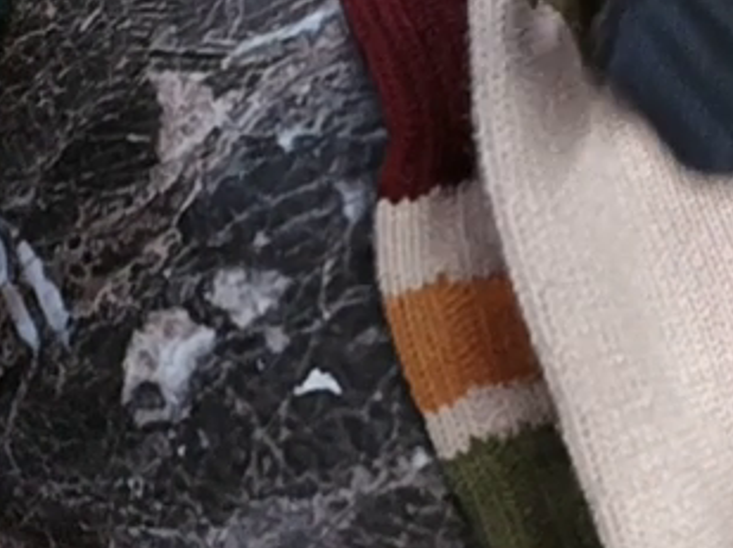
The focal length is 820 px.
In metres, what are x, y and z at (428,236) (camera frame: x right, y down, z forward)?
(0.008, -0.005, 0.101)

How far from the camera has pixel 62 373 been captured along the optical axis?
11.4 centimetres

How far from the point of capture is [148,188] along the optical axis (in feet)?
0.38

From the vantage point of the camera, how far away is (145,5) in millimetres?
122

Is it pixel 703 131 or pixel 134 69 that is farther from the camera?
pixel 134 69

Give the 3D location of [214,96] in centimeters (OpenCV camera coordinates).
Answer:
(-2.3, -2.6, 11.7)

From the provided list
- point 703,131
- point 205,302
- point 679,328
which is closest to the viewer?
point 703,131

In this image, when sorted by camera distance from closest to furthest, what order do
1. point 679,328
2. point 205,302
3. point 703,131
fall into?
point 703,131 → point 679,328 → point 205,302

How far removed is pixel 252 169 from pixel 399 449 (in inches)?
1.72

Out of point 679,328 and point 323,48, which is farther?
point 323,48

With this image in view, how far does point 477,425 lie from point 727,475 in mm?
31

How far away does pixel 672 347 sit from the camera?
0.09m

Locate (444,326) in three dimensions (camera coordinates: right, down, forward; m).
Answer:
(0.010, 0.006, 0.100)

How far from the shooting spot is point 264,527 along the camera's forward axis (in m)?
0.11

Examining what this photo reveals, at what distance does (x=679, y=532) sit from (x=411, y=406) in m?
0.04

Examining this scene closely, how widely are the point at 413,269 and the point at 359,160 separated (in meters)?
0.02

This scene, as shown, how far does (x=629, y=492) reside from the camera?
0.08 m

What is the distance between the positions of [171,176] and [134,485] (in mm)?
44

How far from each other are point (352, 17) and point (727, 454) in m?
0.08

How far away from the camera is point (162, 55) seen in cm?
12.0

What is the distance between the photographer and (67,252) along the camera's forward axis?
11.7cm

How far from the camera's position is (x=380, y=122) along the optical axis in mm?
112

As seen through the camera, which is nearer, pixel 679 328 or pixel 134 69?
pixel 679 328
